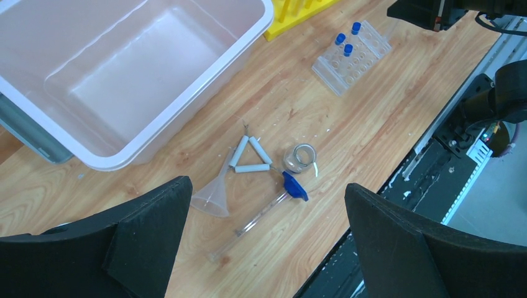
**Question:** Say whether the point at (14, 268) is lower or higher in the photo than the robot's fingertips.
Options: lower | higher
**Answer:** lower

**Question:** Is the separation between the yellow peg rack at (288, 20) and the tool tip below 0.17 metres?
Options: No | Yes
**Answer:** No

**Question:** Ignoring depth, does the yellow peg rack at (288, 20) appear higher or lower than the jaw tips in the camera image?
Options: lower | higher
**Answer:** higher

